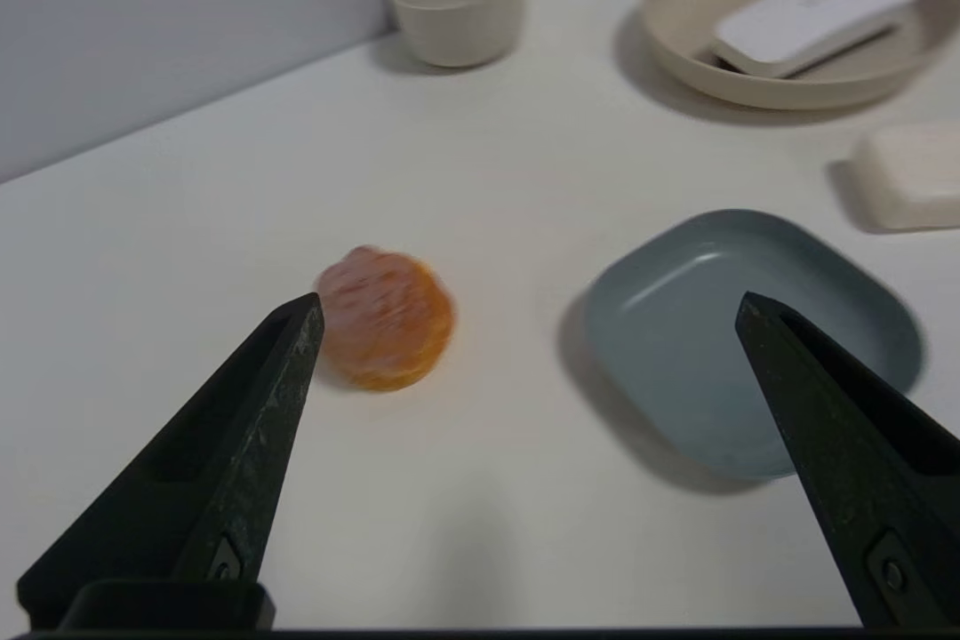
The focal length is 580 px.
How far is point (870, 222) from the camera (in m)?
0.318
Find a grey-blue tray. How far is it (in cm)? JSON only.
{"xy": [696, 338], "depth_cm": 29.1}
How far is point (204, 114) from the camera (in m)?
0.477
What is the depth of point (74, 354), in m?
0.360
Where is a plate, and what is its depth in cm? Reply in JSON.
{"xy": [804, 88], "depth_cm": 34.8}
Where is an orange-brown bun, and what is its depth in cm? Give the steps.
Location: (386, 321)
Endpoints: (380, 249), (395, 390)
Apparent size = sqrt((395 - 380)^2 + (390 - 249)^2) = 142 px
Actual size: about 7.4 cm
Distance from the camera = focal length * actual size / apparent size = 580 * 7.4 / 142 = 30.2 cm
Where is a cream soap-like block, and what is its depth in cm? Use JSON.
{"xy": [950, 173], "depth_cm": 29.6}
